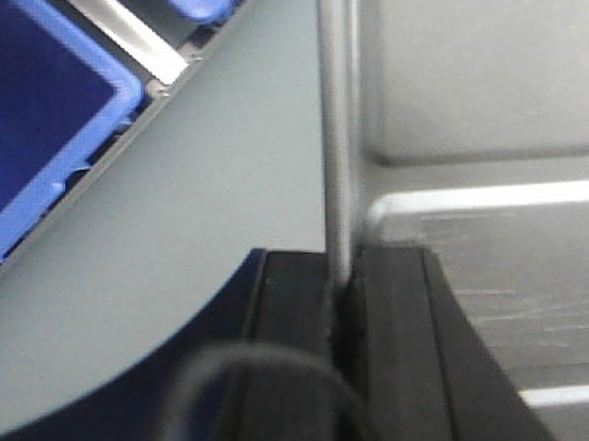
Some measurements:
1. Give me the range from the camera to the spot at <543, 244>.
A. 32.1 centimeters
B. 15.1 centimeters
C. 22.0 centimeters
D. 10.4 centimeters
B. 15.1 centimeters
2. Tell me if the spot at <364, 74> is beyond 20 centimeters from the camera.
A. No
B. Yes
A. No
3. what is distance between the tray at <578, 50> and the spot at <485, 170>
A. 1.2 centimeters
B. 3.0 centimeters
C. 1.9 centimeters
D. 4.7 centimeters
B. 3.0 centimeters
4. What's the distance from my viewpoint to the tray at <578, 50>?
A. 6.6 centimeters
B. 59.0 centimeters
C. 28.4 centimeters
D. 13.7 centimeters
D. 13.7 centimeters
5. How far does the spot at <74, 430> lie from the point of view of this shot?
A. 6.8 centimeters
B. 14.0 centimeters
A. 6.8 centimeters
